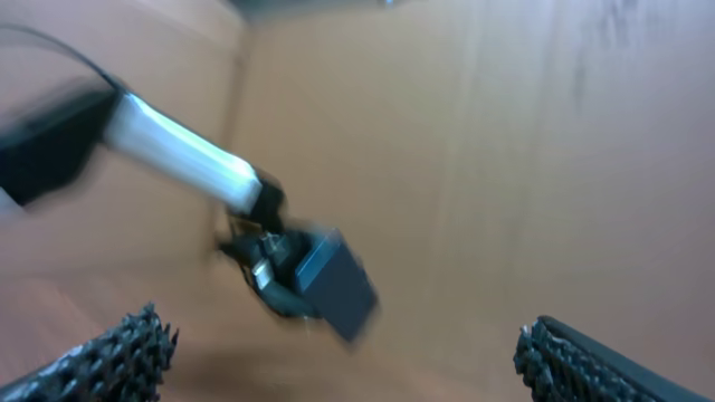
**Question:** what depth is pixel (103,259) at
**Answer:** It's about 0.85 meters away.

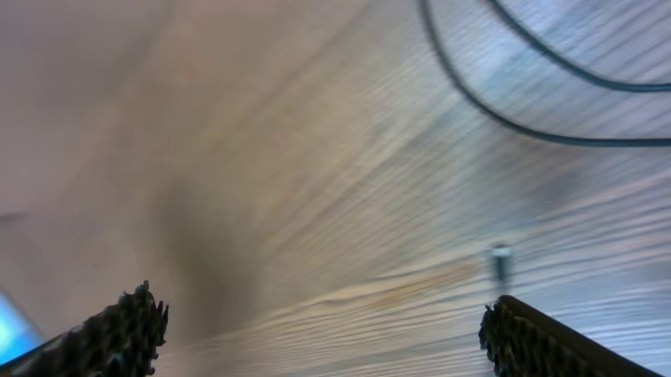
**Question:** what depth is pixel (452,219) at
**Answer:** It's about 0.28 meters away.

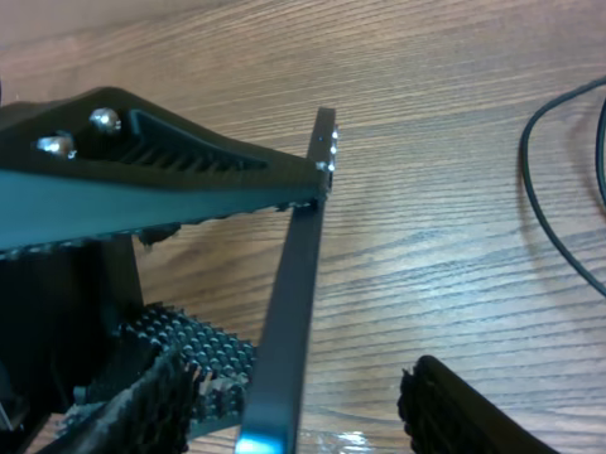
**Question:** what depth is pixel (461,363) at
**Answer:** It's about 0.27 meters away.

